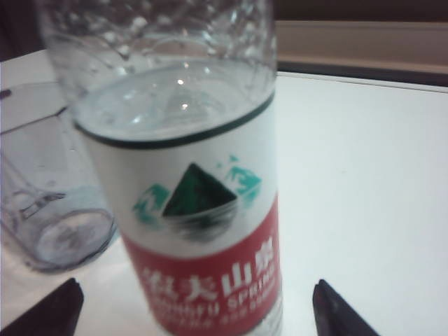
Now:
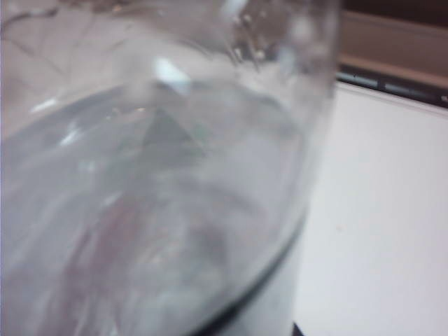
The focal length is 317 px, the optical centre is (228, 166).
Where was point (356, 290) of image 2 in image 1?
[352, 209]
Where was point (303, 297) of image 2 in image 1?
[305, 214]
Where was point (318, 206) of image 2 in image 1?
[322, 158]
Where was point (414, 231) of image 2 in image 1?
[408, 169]
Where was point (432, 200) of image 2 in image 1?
[427, 148]
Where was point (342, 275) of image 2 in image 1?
[340, 200]
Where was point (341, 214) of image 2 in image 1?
[342, 162]
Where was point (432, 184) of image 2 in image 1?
[428, 138]
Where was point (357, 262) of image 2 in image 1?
[354, 192]
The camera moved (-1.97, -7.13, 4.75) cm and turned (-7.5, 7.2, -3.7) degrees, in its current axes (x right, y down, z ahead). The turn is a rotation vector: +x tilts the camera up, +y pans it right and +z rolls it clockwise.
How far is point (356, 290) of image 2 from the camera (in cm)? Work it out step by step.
In image 1: (352, 209)
Lens distortion: small
With the camera's turn undone = (352, 209) rotated by (7.5, -7.2, 3.7) degrees = (305, 173)
Disparity in y = 173 − 290 = -117 px
Pixels from centre = 173 − 166 = 7 px
Depth = (focal length × move down − pixels from centre × move ahead) ÷ disparity = (317 × (-7.13) − 7 × 4.75) ÷ (-117) = (-2260.21 − 33.25) ÷ (-117) = -2293.46 ÷ (-117) = 19.6 cm
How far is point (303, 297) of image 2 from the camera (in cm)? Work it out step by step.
In image 1: (305, 214)
Lens distortion: small
With the camera's turn undone = (305, 214) rotated by (7.5, -7.2, 3.7) degrees = (261, 175)
Disparity in y = 175 − 297 = -122 px
Pixels from centre = 175 − 166 = 9 px
Depth = (focal length × move down − pixels from centre × move ahead) ÷ disparity = (317 × (-7.13) − 9 × 4.75) ÷ (-122) = (-2260.21 − 42.75) ÷ (-122) = -2302.96 ÷ (-122) = 18.9 cm
